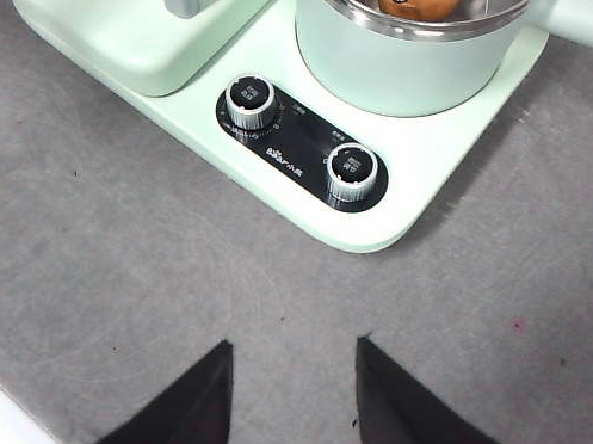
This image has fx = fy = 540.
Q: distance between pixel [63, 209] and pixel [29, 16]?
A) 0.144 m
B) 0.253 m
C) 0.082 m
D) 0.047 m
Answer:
A) 0.144 m
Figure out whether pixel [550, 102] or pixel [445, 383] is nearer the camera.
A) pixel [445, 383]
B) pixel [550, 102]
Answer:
A) pixel [445, 383]
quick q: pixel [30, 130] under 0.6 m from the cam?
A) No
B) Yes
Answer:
B) Yes
